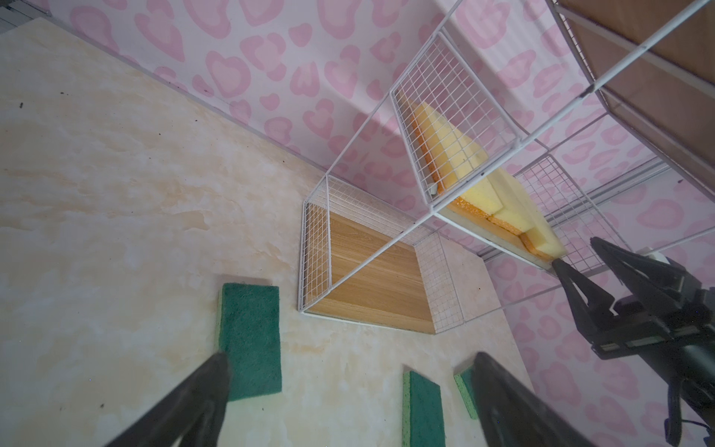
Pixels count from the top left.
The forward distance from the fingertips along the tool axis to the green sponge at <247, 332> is fourteen centimetres.
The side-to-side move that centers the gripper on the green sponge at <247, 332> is eleven centimetres left.
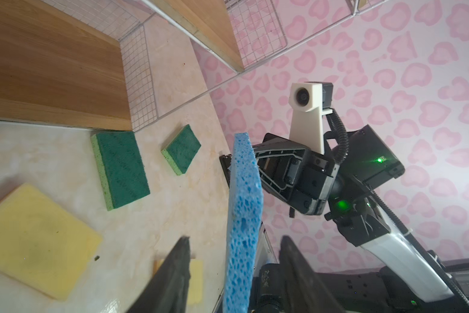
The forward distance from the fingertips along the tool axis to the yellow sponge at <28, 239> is nine centimetres.
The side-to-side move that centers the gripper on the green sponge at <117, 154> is nineteen centimetres left.
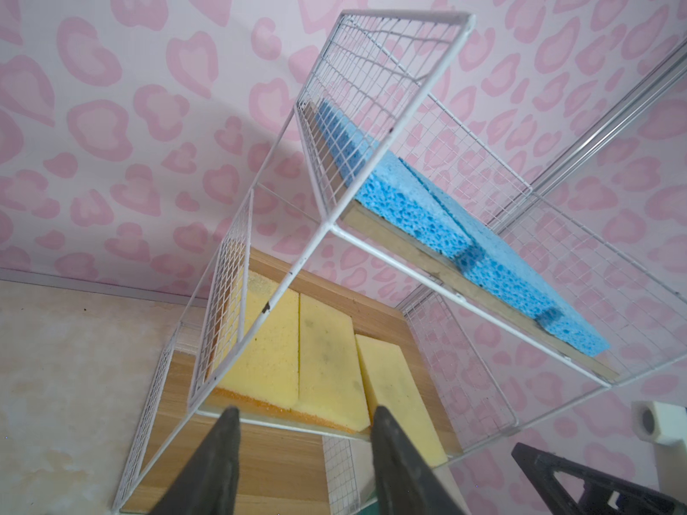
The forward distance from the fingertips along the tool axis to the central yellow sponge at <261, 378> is nine centimetres.
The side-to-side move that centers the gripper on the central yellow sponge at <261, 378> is three centimetres left.
